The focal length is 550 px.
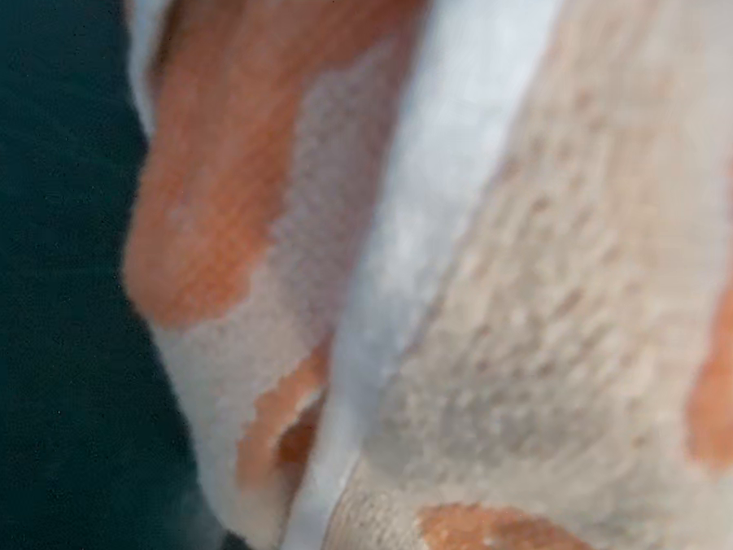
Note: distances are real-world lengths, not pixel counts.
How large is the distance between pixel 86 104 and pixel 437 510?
0.226 ft

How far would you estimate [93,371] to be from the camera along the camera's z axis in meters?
0.075

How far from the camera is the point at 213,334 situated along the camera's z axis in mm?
63

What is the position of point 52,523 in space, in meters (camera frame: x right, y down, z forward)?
(-0.047, 0.035, 0.074)

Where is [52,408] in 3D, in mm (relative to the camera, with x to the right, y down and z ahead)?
(-45, 18, 73)

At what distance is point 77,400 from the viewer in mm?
75

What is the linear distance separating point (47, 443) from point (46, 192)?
0.033 meters

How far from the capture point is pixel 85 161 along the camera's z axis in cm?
7.3

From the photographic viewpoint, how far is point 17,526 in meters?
0.072

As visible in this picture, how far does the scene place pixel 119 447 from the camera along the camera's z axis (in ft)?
0.256

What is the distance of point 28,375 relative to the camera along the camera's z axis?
71mm

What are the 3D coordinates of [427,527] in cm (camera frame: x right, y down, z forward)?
(0.8, 3.2, 7.1)

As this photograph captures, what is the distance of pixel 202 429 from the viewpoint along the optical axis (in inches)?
2.70

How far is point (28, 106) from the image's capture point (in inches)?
2.74
